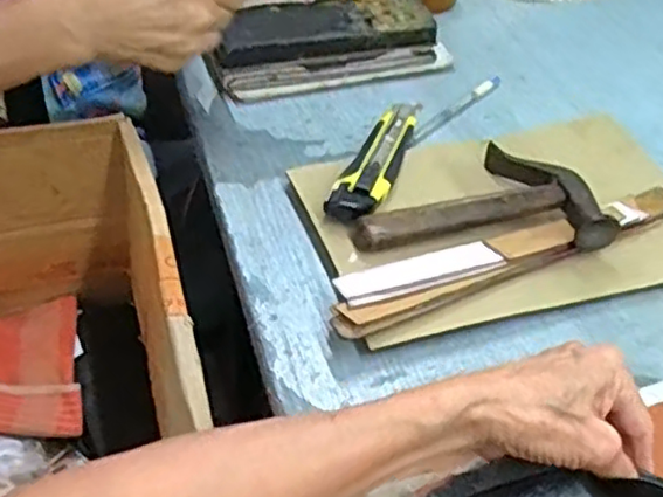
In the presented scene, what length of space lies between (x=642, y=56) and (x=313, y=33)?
34.2cm

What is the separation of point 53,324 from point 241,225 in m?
0.225

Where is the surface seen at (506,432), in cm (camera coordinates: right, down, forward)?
(7.8, 8.2, 33.3)

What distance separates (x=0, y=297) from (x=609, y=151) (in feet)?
1.786

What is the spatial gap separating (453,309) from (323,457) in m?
0.208

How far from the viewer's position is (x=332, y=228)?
1.738 feet

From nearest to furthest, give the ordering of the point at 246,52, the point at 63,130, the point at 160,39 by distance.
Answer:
the point at 160,39 → the point at 63,130 → the point at 246,52

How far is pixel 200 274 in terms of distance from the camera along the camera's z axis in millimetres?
778

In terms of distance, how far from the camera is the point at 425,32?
0.684 m

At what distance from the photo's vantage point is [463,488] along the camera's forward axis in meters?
0.380

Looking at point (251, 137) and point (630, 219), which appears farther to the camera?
point (251, 137)

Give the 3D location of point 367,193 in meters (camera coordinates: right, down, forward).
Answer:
(0.026, -0.039, 0.533)

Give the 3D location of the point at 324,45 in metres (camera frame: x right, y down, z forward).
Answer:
(-0.006, -0.180, 0.665)

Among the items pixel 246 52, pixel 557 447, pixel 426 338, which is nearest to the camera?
pixel 557 447

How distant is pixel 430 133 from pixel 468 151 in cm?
4.9

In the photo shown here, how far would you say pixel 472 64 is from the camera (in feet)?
2.331

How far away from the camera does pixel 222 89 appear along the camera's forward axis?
653 mm

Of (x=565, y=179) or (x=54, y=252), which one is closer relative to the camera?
(x=565, y=179)

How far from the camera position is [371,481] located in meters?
0.312

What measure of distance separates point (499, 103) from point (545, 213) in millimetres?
172

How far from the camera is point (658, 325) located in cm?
50.7

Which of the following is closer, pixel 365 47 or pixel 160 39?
pixel 160 39

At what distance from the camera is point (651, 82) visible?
723mm
